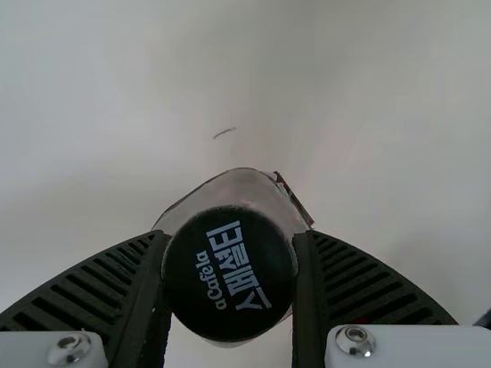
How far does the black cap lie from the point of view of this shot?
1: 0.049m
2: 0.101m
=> 2
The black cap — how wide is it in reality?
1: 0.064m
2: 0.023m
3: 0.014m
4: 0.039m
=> 4
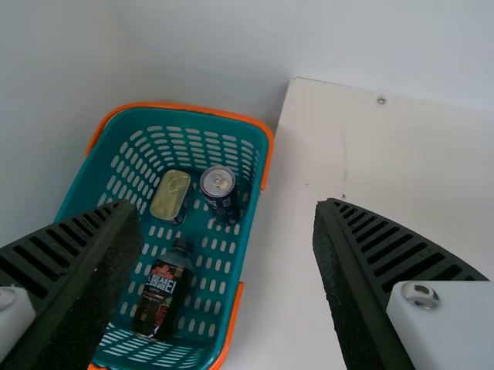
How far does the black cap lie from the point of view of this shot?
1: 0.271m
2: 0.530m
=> 2
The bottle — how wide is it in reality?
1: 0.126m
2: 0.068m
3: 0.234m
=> 2
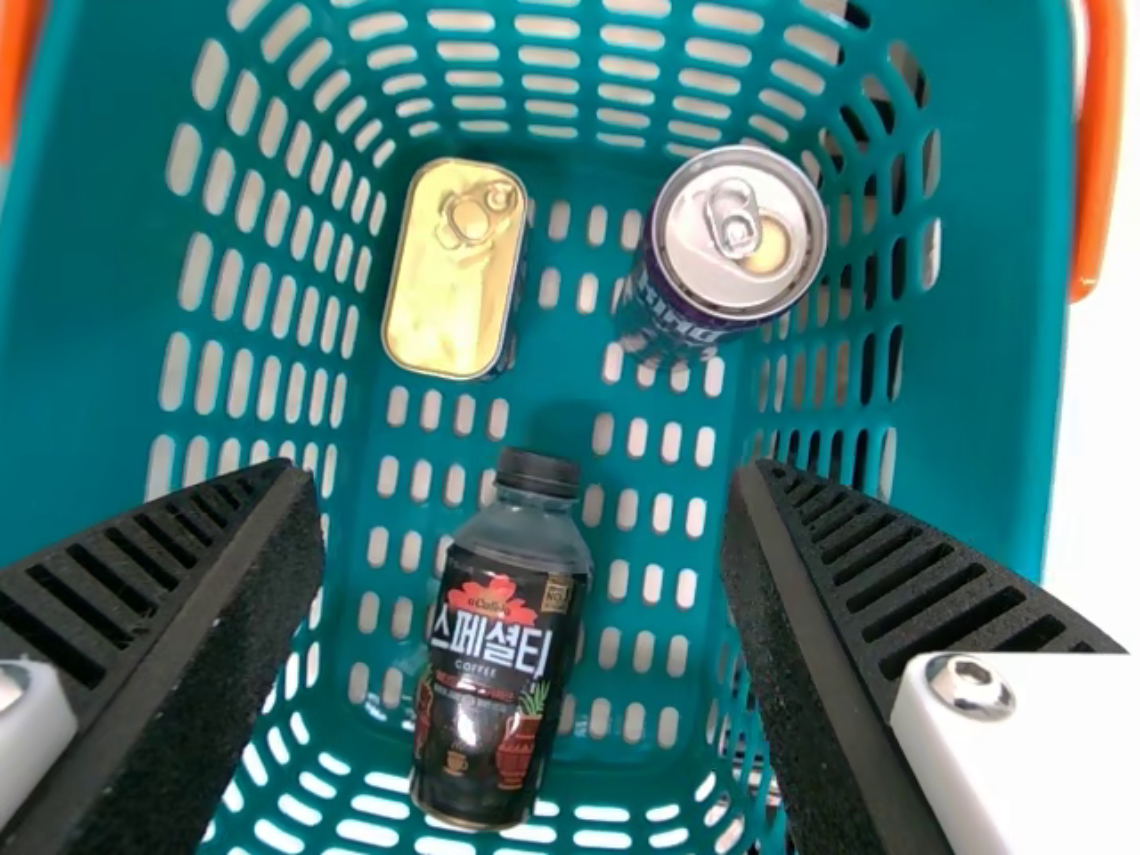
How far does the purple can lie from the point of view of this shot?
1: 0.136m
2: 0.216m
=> 2
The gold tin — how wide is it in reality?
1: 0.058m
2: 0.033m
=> 1
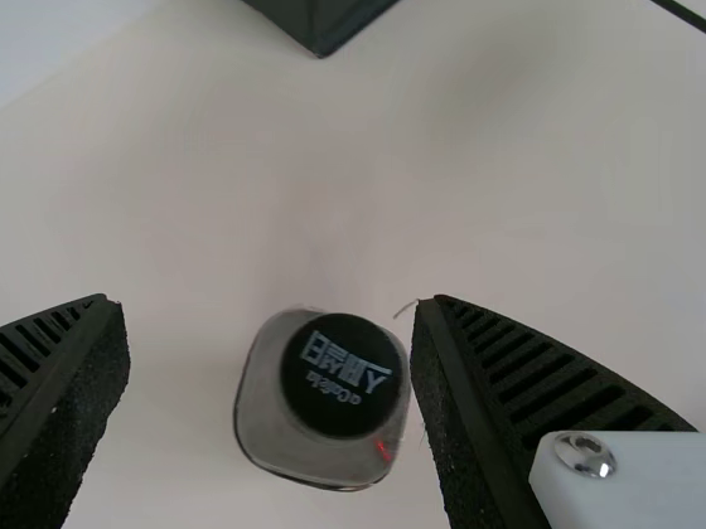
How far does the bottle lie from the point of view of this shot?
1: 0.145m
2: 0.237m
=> 1
